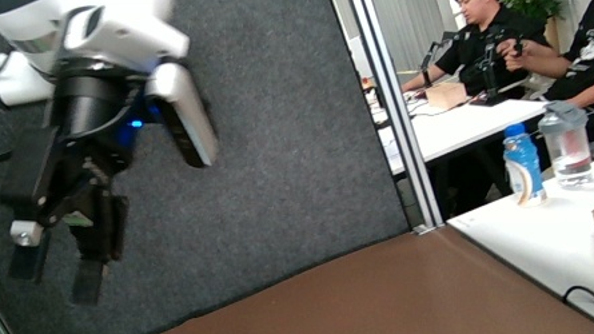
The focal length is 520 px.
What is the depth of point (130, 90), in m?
0.412
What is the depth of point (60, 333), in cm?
144.2
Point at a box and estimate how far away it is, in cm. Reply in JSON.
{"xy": [446, 95], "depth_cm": 265.5}
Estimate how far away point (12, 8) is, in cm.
39.6
